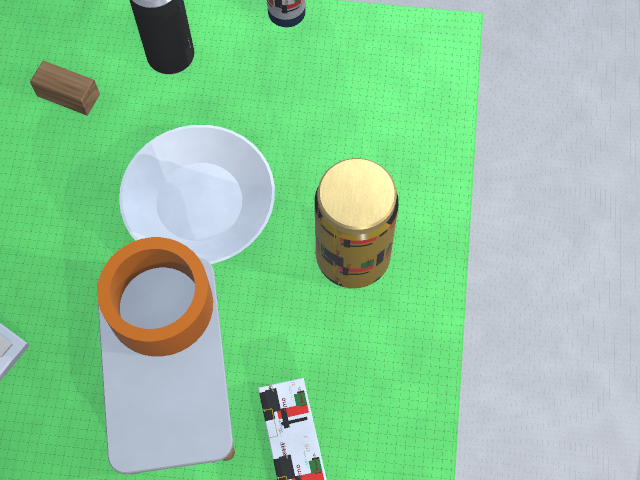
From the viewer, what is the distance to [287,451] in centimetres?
95.4

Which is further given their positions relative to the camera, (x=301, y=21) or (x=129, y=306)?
(x=301, y=21)

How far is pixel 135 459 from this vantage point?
0.923m

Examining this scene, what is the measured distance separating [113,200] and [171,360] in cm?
21.9

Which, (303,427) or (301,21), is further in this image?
(301,21)

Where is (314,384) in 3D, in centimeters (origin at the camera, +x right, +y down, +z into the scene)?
(-0.5, 14.1, 101.6)

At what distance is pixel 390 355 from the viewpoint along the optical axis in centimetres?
102.7

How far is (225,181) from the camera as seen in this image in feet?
3.594

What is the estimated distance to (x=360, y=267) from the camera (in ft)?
3.260

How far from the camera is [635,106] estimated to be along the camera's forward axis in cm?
206.1

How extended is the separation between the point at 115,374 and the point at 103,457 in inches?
3.70

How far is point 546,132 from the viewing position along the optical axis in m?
2.041

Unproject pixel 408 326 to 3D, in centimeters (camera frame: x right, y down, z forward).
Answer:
(8.8, 8.6, 103.8)

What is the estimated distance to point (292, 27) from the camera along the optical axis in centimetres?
117.2

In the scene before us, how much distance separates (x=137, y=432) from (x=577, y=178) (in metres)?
1.289

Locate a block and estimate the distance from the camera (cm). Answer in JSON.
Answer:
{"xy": [65, 87], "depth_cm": 110.6}

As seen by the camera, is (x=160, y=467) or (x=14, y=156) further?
(x=14, y=156)

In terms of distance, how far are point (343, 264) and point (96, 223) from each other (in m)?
0.273
